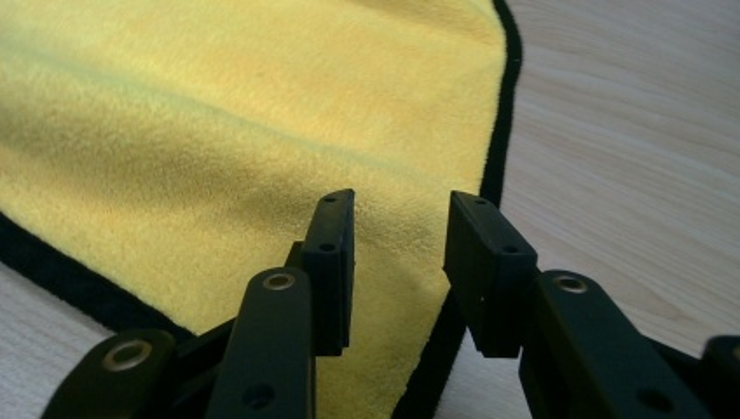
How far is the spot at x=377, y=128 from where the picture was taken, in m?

Somewhere near 0.157 metres.

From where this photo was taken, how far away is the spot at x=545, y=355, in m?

Its depth is about 0.064 metres.

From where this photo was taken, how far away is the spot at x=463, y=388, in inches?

About 4.4 inches from the camera.

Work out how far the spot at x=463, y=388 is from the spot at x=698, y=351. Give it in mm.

About 85 millimetres apart.

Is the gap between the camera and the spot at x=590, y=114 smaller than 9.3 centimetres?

Nope

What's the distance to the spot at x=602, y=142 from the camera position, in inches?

Around 6.8 inches.

